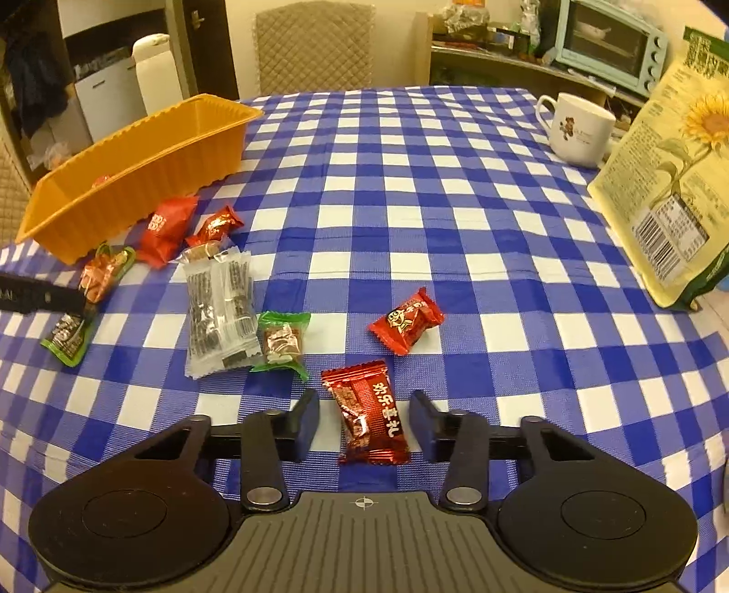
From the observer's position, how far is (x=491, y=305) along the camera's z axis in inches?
8.24

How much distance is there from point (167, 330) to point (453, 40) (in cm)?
117.8

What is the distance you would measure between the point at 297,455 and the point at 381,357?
10.4 centimetres

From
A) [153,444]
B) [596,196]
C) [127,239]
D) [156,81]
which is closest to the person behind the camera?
[153,444]

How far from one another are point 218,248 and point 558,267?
25.4cm

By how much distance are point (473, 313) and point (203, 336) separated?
16.1cm

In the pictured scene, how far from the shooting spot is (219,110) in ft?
1.081

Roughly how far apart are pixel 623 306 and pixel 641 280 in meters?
0.053

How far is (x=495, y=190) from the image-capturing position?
295 mm

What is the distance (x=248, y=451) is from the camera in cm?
7.2

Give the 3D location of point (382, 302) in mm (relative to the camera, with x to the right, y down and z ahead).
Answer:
(12, -8, 212)

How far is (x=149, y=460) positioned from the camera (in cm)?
6.1

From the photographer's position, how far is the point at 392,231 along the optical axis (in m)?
0.254

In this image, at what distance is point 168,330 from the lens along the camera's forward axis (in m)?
0.200

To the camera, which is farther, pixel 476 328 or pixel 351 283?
pixel 351 283

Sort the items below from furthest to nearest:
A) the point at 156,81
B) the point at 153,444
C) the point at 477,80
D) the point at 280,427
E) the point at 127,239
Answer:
the point at 477,80 → the point at 156,81 → the point at 127,239 → the point at 280,427 → the point at 153,444

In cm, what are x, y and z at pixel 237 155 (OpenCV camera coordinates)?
(-13.0, -16.5, 30.9)

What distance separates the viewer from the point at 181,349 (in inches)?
7.53

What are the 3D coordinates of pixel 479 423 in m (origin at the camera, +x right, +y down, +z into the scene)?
(0.031, 0.029, 0.086)

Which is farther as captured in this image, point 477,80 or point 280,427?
point 477,80

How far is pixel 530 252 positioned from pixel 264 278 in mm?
199

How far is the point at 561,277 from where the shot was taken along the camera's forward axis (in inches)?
8.87

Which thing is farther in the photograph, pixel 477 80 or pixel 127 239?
pixel 477 80
